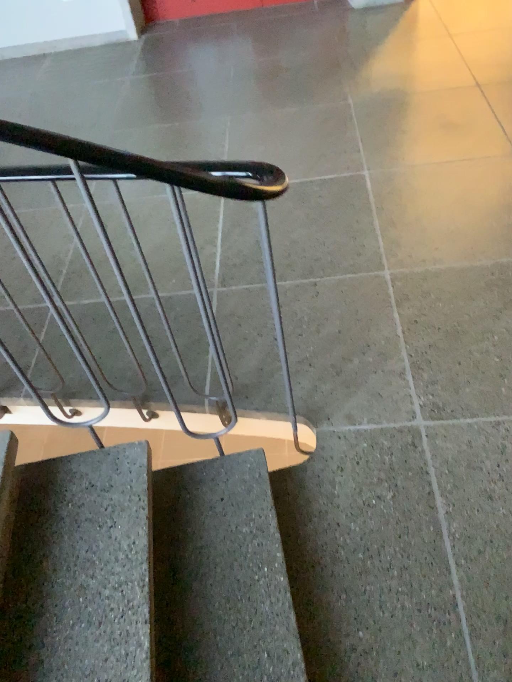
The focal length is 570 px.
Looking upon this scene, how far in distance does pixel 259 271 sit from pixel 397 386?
76 centimetres

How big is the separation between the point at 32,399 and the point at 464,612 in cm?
155

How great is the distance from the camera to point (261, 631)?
1271mm

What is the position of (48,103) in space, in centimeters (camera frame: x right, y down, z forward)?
(-135, -151, 371)

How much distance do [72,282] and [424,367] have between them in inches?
55.2

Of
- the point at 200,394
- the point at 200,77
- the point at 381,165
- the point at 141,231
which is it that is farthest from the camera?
the point at 200,77

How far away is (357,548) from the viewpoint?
1.50m

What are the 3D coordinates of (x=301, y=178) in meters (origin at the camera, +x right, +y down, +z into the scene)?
(0.23, -0.75, 2.74)

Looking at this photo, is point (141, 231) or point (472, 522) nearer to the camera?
point (472, 522)

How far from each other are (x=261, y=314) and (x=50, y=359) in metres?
0.80

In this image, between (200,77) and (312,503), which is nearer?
(312,503)

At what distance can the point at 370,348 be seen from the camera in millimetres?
1966

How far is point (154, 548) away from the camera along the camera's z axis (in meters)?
1.45

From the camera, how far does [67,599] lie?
1.23m

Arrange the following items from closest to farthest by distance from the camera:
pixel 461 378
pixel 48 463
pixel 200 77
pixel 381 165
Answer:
pixel 48 463 < pixel 461 378 < pixel 381 165 < pixel 200 77

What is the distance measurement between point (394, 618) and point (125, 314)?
1360 millimetres

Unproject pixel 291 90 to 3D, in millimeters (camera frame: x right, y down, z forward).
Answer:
(215, -1456, 3387)

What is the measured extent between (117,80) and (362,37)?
5.46 ft

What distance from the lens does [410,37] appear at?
3648 millimetres

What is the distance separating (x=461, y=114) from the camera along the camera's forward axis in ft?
9.64

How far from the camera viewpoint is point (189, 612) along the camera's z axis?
1.32 m

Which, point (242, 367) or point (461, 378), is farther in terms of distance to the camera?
point (242, 367)

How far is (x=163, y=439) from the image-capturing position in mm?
1988
